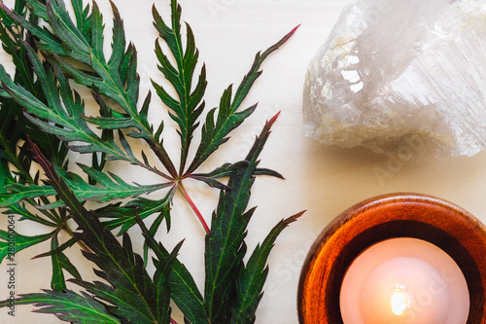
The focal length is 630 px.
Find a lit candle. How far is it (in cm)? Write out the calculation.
Position in the image: (404, 285)
Edge pixels: (342, 285), (467, 286)
Apparent size = sqrt((467 - 342)^2 + (286 - 285)^2) = 125 px
True size ≈ 3.6 cm
Distance = focal length * true size / apparent size = 630 * 3.6 / 125 = 18.1 cm
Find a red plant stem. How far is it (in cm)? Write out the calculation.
Position in the image: (193, 206)
Edge pixels: (179, 181), (208, 232)
Apparent size = sqrt((208 - 179)^2 + (232 - 181)^2) = 59 px
True size ≈ 1.9 cm
Distance = focal length * true size / apparent size = 630 * 1.9 / 59 = 20.3 cm
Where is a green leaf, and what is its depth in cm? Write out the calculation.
Position in the image: (229, 235)
Edge pixels: (210, 321), (276, 115)
Apparent size = sqrt((276 - 210)^2 + (321 - 115)^2) = 216 px
True size ≈ 6.6 cm
Distance = focal length * true size / apparent size = 630 * 6.6 / 216 = 19.2 cm
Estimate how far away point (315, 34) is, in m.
0.209
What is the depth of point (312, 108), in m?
0.191
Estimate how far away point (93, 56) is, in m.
0.194
